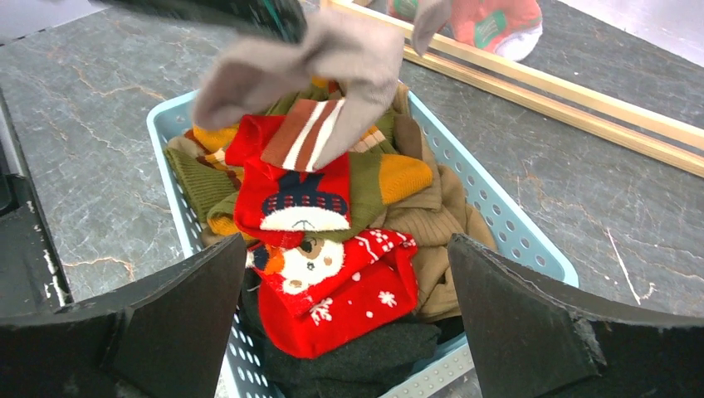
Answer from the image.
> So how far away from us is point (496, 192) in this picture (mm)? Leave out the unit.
251
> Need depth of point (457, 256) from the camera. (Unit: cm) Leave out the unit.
13.7
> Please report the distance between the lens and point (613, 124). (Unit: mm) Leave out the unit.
366
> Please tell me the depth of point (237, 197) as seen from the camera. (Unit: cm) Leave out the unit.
26.5
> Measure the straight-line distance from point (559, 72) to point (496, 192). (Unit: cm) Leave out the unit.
28.9
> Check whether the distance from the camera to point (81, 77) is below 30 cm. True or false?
false
